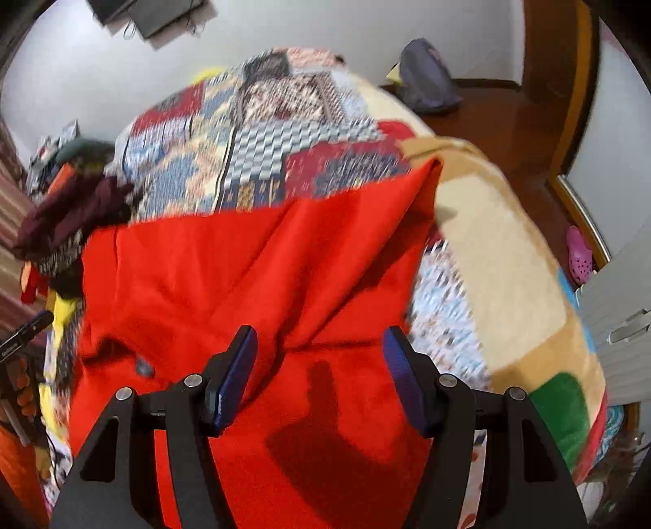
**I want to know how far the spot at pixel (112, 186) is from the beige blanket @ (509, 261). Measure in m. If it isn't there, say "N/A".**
0.604m

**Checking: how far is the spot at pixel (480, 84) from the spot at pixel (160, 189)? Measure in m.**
1.959m

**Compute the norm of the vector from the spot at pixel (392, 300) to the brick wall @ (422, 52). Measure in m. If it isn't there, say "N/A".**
N/A

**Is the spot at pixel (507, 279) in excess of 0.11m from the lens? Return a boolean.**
true

